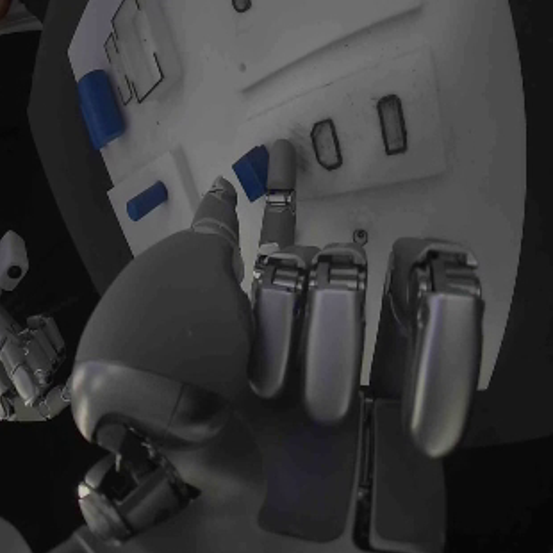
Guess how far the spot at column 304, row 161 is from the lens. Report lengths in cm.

Looks like 12.9 cm.

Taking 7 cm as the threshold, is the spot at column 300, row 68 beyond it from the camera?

Yes

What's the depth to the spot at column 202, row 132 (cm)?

15.3 cm.

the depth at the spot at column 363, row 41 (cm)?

It's 9.2 cm away.

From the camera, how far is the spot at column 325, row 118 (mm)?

113 mm from the camera.

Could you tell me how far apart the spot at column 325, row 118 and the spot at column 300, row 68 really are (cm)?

2.6 cm

